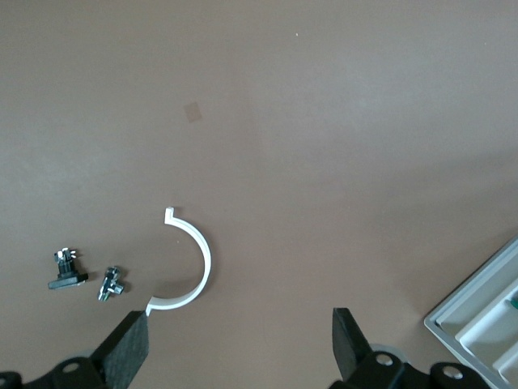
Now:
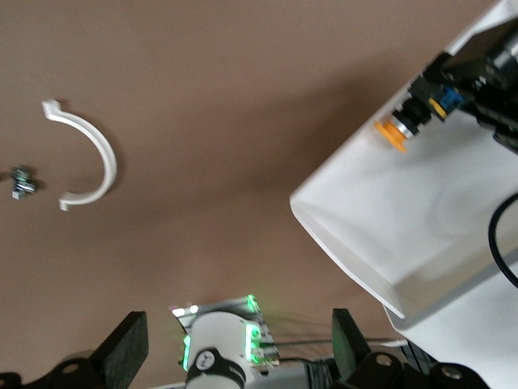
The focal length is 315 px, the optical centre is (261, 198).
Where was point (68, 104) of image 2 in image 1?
[183, 211]
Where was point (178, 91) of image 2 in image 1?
[285, 208]
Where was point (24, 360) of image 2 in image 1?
out of view
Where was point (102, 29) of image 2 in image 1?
[233, 155]
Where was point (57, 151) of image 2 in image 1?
[156, 254]
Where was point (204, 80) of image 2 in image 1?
[310, 201]
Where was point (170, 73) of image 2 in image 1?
[282, 193]
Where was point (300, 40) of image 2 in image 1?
[393, 176]
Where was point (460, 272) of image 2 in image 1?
out of view
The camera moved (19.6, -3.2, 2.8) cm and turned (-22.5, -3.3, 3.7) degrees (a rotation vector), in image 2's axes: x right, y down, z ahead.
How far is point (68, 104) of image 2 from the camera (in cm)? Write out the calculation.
In image 1: (183, 211)
Lens distortion: small
Without the rotation = (183, 211) rotated by (22.5, 3.3, -3.7) degrees = (195, 88)
Parallax in x = 195 − 68 = 127 px
Pixels from centre = 195 − 261 = -66 px
Depth = (focal length × move right − pixels from centre × move ahead) / parallax = (315 × 19.6 − (-66) × 2.8) / 127 = (6174 − (-184.8)) / 127 = 6358.8 / 127 = 50.1 cm
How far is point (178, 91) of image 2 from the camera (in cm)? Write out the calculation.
In image 1: (285, 208)
Lens distortion: small
Without the rotation = (285, 208) rotated by (22.5, 3.3, -3.7) degrees = (302, 76)
Parallax in x = 302 − 178 = 124 px
Pixels from centre = 302 − 261 = 41 px
Depth = (focal length × move right − pixels from centre × move ahead) / parallax = (315 × 19.6 − 41 × 2.8) / 124 = (6174 − 114.8) / 124 = 6059.2 / 124 = 48.9 cm
